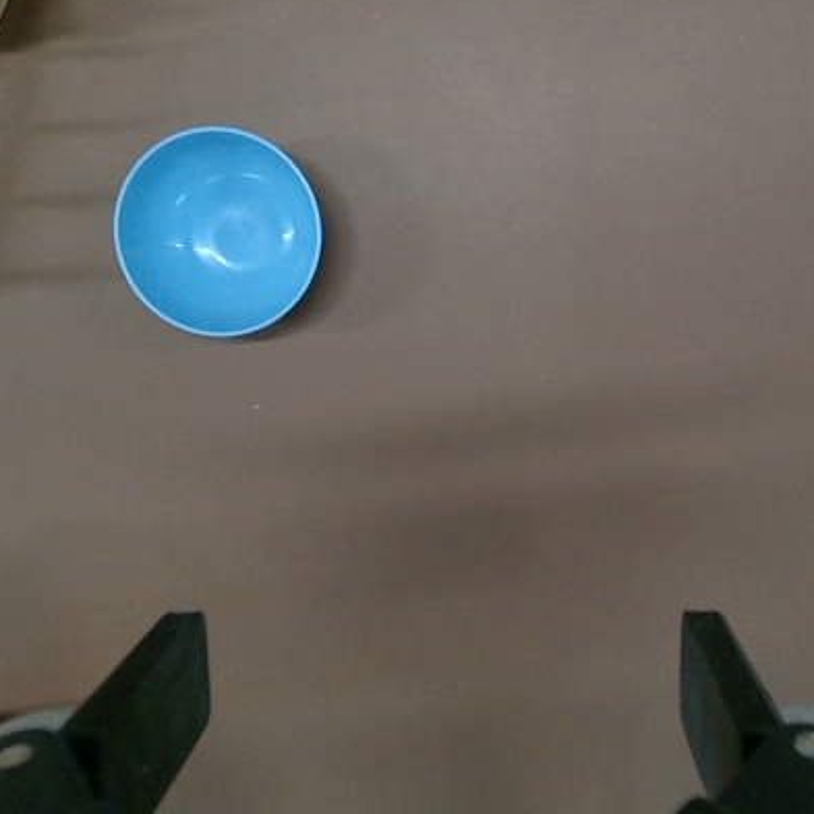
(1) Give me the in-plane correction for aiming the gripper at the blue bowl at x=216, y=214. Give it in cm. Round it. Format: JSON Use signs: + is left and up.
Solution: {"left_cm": 18, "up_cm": 10}
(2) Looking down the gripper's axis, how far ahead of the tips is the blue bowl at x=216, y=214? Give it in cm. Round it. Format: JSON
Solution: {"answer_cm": 39}
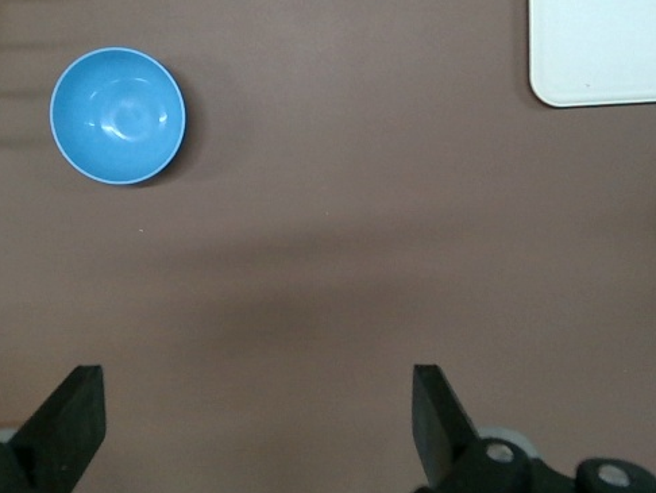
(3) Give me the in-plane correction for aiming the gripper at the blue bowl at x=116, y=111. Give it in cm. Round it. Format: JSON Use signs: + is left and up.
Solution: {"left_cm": 18, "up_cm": 10}
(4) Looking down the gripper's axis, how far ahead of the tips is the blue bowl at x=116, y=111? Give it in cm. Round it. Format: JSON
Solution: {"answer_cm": 39}
